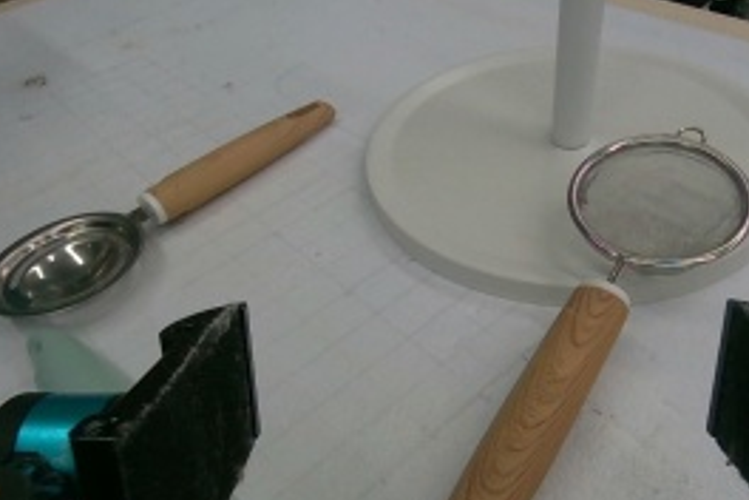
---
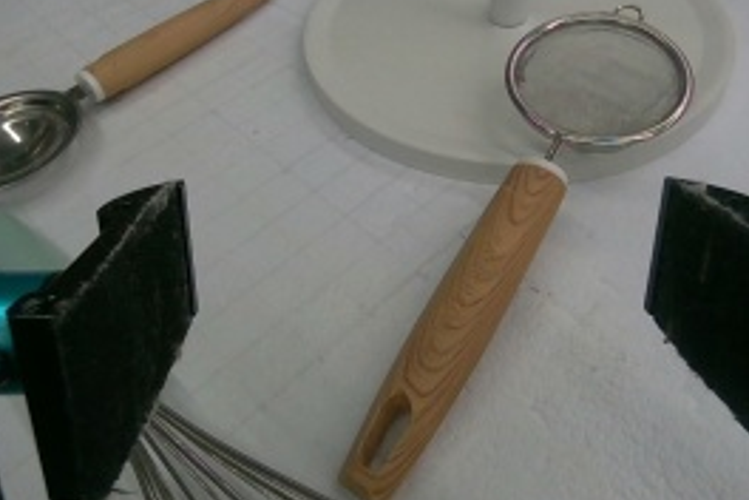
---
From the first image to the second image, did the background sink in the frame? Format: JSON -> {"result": "no"}
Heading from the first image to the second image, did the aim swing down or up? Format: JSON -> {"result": "down"}
